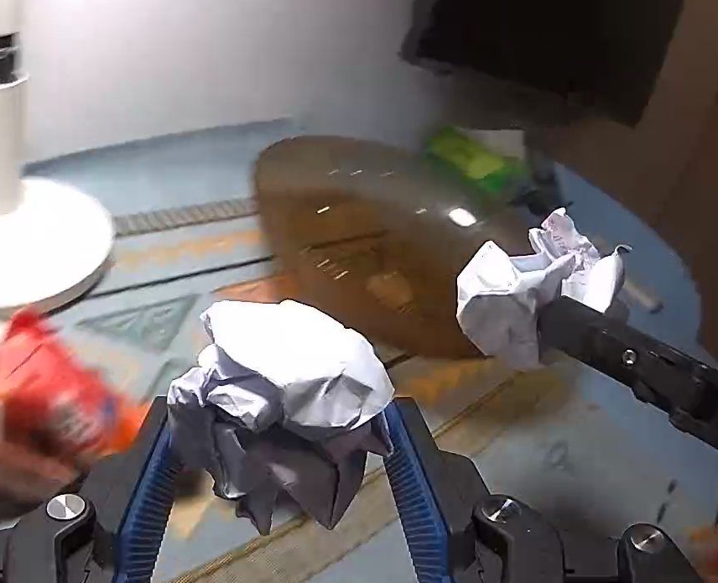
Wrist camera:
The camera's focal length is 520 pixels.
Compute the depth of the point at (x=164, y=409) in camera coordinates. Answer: 104 millimetres.
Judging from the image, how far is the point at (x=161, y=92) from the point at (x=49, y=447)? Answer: 342 millimetres.
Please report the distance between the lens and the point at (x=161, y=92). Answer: 416 millimetres.
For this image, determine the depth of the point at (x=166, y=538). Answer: 203 millimetres.
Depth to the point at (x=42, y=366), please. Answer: 186 millimetres.
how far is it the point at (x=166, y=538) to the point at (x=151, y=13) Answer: 390 millimetres.
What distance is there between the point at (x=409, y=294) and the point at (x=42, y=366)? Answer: 298 millimetres.
